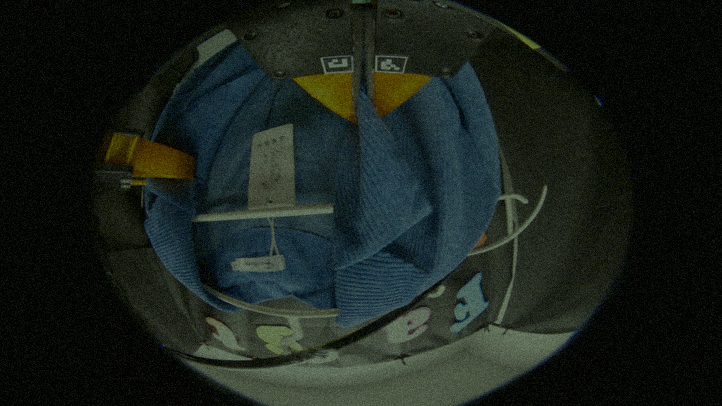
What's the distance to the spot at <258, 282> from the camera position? 5.3 in
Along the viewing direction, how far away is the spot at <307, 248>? 5.5 in
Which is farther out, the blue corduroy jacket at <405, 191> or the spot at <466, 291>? The spot at <466, 291>
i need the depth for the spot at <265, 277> 5.3 in
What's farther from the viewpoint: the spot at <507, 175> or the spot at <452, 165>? The spot at <507, 175>
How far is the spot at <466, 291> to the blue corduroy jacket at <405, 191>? 30.7 in
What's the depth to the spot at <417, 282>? 4.0 in
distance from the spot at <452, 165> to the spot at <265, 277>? 7.2 in
